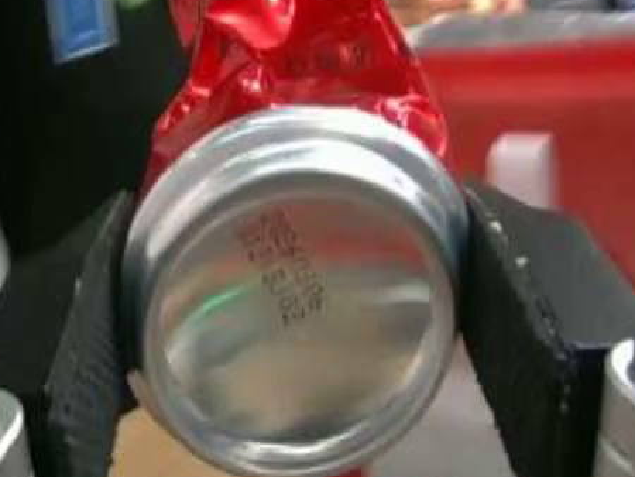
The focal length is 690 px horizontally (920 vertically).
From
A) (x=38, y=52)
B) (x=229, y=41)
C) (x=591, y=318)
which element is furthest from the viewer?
(x=38, y=52)

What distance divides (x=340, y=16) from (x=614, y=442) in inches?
2.69

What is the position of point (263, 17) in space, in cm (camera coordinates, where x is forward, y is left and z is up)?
(12.3, 1.0, 3.0)

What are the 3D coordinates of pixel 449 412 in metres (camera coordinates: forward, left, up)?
(0.397, -0.070, -0.071)

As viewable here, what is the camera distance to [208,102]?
11.4cm

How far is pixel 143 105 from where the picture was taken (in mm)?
903

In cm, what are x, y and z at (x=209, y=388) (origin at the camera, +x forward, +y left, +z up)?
(10.8, 1.7, -1.7)

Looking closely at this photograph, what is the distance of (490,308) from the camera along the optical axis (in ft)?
0.343

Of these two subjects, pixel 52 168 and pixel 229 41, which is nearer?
pixel 229 41

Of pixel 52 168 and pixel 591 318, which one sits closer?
pixel 591 318

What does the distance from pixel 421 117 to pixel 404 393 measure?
0.111 feet

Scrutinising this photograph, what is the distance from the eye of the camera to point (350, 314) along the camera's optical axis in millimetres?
107

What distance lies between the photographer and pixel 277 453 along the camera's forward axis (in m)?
0.113

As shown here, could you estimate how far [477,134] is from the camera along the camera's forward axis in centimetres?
33.8

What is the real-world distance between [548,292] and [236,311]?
4.3 cm

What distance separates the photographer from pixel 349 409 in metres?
0.112

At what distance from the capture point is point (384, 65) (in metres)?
0.121

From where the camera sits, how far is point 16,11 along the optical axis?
2.775 ft

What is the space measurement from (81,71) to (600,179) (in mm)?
716

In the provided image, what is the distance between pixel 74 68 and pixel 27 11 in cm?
8.1

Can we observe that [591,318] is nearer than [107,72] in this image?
Yes

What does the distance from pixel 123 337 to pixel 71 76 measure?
2.724ft

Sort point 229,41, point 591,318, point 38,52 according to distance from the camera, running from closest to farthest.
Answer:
point 591,318 → point 229,41 → point 38,52
